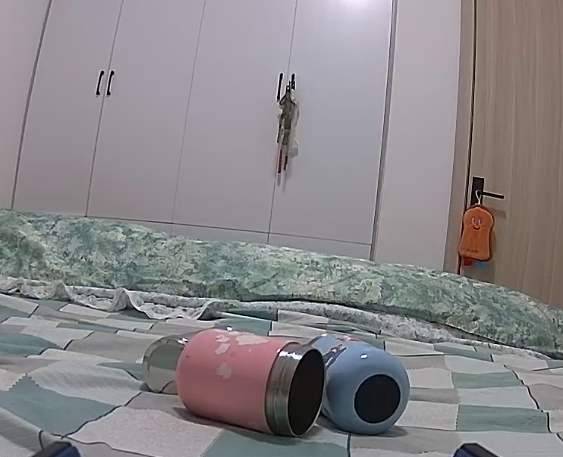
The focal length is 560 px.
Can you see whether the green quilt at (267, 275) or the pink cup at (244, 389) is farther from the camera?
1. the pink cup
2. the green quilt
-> 2. the green quilt
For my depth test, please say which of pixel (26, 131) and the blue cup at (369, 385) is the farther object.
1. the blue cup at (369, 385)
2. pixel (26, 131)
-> 2. pixel (26, 131)
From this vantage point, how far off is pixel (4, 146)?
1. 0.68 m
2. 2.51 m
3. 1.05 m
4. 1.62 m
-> 2. 2.51 m
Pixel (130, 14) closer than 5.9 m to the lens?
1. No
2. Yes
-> 2. Yes
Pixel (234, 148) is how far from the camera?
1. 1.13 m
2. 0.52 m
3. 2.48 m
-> 3. 2.48 m
